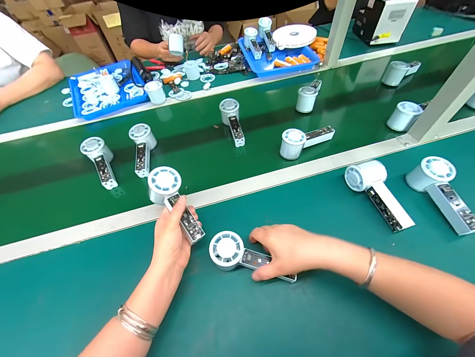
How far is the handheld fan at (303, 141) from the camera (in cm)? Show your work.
Opposite edges: (281, 140), (332, 137)
Real span ≈ 13.6 cm
Apparent span = √((332 - 281)² + (140 - 137)²) = 51 px
Focal length ≈ 200 px
Depth = focal length · real span / apparent span = 200 · 13.6 / 51 = 53.3 cm
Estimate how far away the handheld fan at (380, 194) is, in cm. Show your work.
Opposite edges: (360, 163), (397, 232)
Real span ≈ 16.2 cm
Apparent span = √((397 - 360)² + (232 - 163)²) = 78 px
Depth = focal length · real span / apparent span = 200 · 16.2 / 78 = 41.5 cm
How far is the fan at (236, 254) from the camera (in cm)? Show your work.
Opposite edges: (220, 232), (293, 282)
Real span ≈ 15.8 cm
Apparent span = √((293 - 220)² + (282 - 232)²) = 88 px
Depth = focal length · real span / apparent span = 200 · 15.8 / 88 = 35.9 cm
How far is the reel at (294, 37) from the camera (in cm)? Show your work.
Opposite edges: (272, 38), (316, 34)
Real span ≈ 18.7 cm
Apparent span = √((316 - 272)² + (38 - 34)²) = 44 px
Depth = focal length · real span / apparent span = 200 · 18.7 / 44 = 85.0 cm
